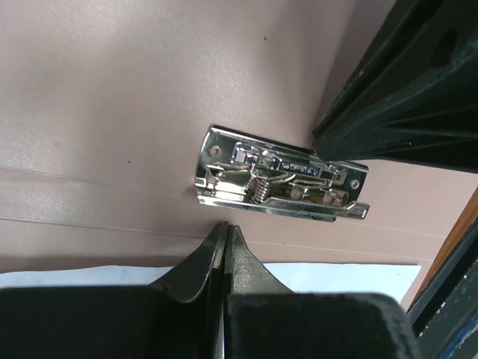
Q1. I want to know how far the metal clip is from the camera. (in mm)
A1. about 143 mm

Q2. Quick check: width of the metal clip (mm)?
A2. about 37 mm

